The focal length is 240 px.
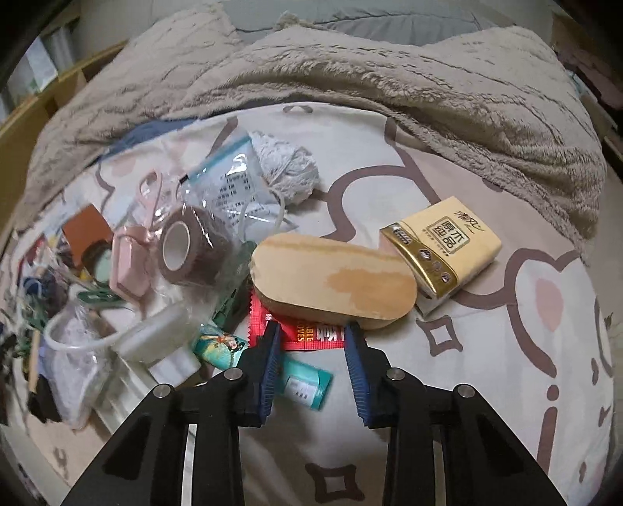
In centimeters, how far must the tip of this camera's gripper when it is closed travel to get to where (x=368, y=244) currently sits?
6.7

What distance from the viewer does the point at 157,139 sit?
0.246 meters

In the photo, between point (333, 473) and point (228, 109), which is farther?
point (228, 109)

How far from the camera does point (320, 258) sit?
116 millimetres

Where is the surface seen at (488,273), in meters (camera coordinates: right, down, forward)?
(0.119, 0.004, 0.133)

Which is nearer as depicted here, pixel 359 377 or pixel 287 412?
pixel 359 377

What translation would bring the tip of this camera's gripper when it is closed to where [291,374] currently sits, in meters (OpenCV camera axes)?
(-0.012, 0.017, -0.017)

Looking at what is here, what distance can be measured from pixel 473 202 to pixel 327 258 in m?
0.146

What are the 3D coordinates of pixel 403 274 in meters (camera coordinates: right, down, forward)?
(0.046, 0.004, 0.116)

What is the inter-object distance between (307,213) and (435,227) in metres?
0.089

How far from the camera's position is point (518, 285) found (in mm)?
124

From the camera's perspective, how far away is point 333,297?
0.110m

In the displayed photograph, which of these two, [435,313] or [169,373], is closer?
[169,373]

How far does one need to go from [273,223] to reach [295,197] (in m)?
0.030

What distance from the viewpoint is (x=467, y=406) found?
0.055 m

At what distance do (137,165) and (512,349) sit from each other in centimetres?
42.6

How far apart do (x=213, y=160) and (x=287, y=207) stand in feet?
0.223

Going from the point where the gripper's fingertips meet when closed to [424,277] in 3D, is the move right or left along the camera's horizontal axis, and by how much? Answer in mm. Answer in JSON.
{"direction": "right", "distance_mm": 57}

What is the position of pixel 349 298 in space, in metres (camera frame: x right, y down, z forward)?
(0.017, 0.015, 0.110)

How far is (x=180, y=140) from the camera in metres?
0.230

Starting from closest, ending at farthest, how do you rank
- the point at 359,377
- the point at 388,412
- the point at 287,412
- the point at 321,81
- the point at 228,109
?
the point at 388,412, the point at 359,377, the point at 287,412, the point at 321,81, the point at 228,109

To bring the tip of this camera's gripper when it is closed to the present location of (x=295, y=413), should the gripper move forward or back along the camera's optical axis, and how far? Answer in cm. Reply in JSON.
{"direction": "back", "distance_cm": 2.4}

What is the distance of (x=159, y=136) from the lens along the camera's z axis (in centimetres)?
25.4

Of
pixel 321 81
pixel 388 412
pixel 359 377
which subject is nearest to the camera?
pixel 388 412

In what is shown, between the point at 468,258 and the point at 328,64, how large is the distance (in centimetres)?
24.2

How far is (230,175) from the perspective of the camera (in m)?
0.146

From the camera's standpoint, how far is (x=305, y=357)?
120mm
